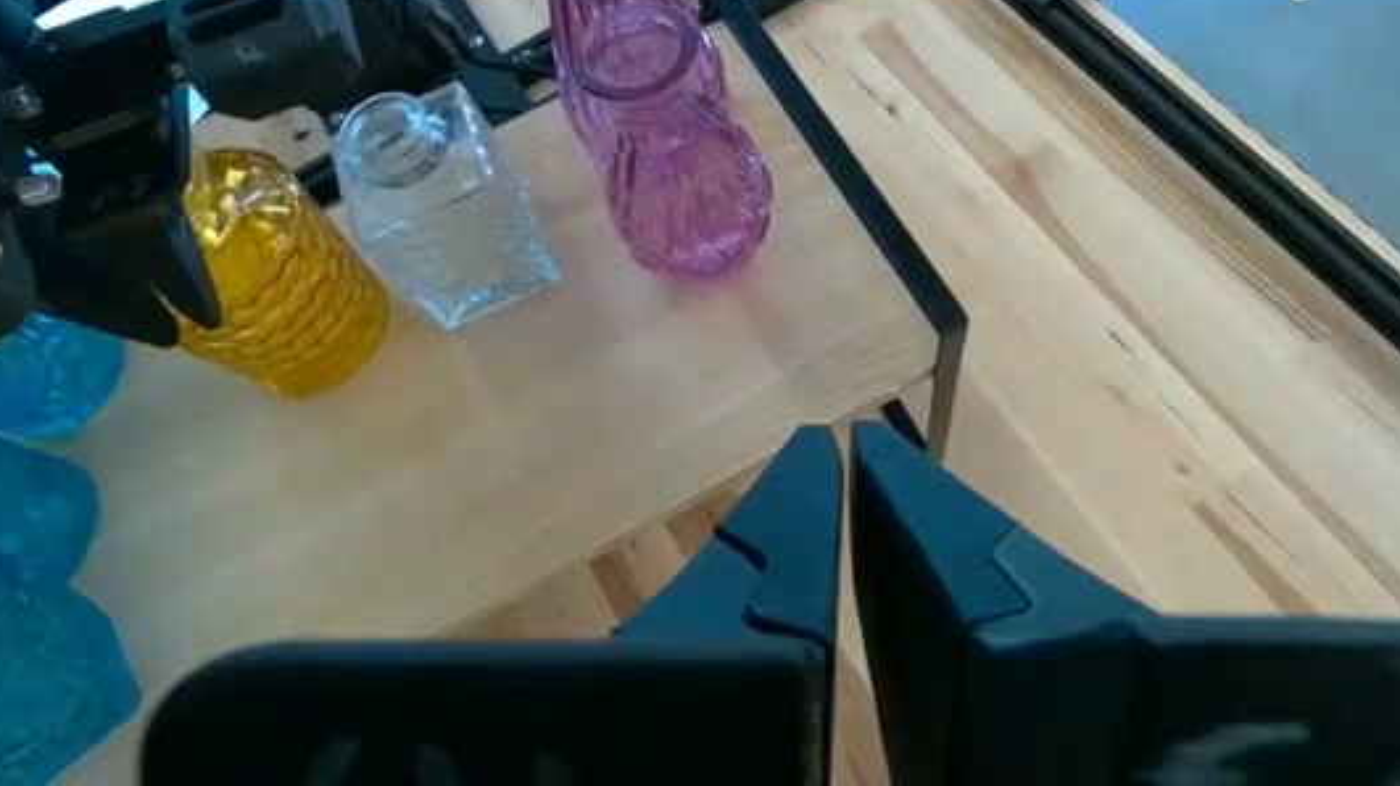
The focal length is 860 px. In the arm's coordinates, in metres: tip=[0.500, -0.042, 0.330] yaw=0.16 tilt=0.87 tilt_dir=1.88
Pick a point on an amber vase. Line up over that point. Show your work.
Amber vase: pixel (280, 270)
Spot straight below the gripper: (903, 688)
Error right in the image ~ -0.200 m
Error up in the image ~ 0.116 m
Image right, in the arm's axes = (cos(yaw), sin(yaw)) = (cos(0.16), sin(0.16)) = (0.987, 0.159)
Image up, in the arm's axes = (-sin(yaw), cos(yaw)) = (-0.159, 0.987)
Move = error right * image right + error up * image up = -0.200 * (0.987, 0.159) + 0.116 * (-0.159, 0.987) = (-0.216, 0.083) m
New position = tip + move = (0.500, -0.042) + (-0.216, 0.083) = (0.284, 0.041) m
Length of the move = sqrt((-0.216)**2 + 0.083**2) = 0.231 m
Lined up to begin with (within 0.02 m)? 0.231 >= 0.02, so no
